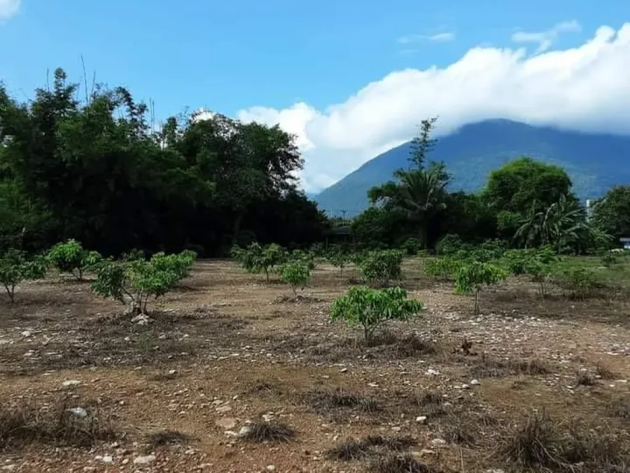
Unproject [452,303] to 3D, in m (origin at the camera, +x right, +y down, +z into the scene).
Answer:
(2.34, 1.13, 9.72)

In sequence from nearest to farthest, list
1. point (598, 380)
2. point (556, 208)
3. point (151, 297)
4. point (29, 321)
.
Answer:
point (598, 380)
point (29, 321)
point (151, 297)
point (556, 208)

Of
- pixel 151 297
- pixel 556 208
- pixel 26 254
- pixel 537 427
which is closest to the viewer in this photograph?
pixel 537 427

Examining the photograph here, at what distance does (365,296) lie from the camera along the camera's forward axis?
5.78 metres

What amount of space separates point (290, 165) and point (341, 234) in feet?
21.0

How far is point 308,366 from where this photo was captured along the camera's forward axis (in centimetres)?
527

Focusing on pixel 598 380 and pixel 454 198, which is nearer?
pixel 598 380

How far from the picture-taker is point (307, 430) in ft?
12.2

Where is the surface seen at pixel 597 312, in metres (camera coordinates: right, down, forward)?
(4.34, 1.17, 8.78)

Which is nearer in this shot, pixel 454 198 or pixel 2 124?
pixel 2 124

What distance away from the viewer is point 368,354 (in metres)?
5.69

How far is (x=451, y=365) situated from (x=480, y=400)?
1.02 meters

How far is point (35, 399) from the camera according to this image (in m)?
4.30

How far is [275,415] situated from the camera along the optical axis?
398cm

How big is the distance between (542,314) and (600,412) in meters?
4.65

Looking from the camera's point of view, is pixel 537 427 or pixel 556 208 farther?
pixel 556 208

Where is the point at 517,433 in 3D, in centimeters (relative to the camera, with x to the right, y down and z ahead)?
(119, 115, 336)

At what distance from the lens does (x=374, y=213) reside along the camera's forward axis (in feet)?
111

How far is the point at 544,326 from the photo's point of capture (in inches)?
296

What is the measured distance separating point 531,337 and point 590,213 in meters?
40.4

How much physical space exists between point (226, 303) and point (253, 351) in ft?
12.8

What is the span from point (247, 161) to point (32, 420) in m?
25.8

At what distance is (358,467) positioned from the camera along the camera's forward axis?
10.4ft
